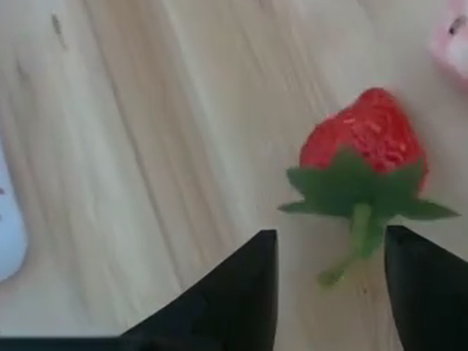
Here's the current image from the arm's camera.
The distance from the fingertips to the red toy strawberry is 0.026m.
